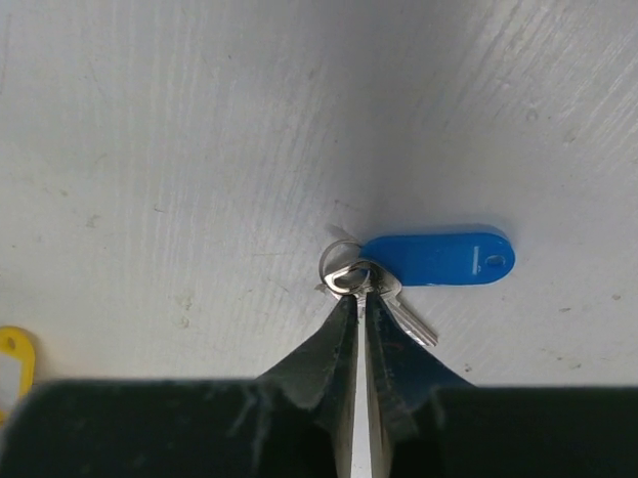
Operator: After a left-right flip of the picture, where would the yellow tag located at <9, 367> sit relative to the blue-tagged key located at <461, 258>: left or right?
Robot: Right.
Operator: If someone slid the yellow tag located at <9, 367> farther out on the gripper's same side, would it move left or right as seen by the camera?
Robot: Left.
Operator: Rejecting the object shown higher in the frame, which of the blue-tagged key located at <461, 258> or the yellow tag located at <9, 367> would be chosen?
Robot: The yellow tag.
